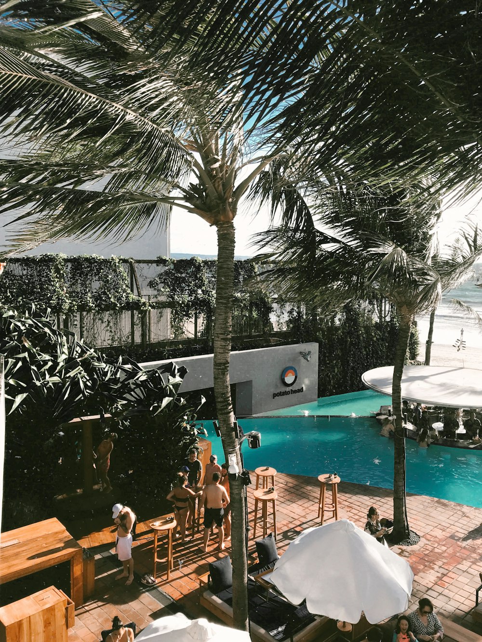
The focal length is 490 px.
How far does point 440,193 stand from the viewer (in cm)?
238

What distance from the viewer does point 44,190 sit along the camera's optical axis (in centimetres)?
515

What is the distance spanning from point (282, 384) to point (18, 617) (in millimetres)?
17298

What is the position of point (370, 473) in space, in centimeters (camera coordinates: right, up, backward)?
(413, -485, -1552)

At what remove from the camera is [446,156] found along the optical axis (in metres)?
2.30

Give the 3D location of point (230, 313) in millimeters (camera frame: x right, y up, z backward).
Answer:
(-153, 109, -6898)

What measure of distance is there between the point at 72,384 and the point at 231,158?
263 inches

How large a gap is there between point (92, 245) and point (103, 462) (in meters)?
15.4

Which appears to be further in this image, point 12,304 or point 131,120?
point 12,304

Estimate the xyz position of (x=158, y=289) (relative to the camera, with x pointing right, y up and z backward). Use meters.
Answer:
(-3.44, 1.32, -20.28)

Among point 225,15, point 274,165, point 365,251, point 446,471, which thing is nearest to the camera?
point 225,15

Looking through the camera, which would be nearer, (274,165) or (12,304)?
(274,165)

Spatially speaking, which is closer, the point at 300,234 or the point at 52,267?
the point at 300,234

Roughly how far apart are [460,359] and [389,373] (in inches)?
1819

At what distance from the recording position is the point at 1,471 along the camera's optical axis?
2.45 m

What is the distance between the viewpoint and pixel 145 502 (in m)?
11.1

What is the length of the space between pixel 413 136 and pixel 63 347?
1099cm

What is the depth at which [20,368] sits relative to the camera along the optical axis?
1039 centimetres

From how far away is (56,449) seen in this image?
988 centimetres

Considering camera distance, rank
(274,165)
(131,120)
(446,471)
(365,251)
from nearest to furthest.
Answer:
(131,120) < (274,165) < (365,251) < (446,471)

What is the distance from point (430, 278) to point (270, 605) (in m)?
6.60

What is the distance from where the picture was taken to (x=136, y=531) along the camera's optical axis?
34.2 ft

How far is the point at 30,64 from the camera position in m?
3.70
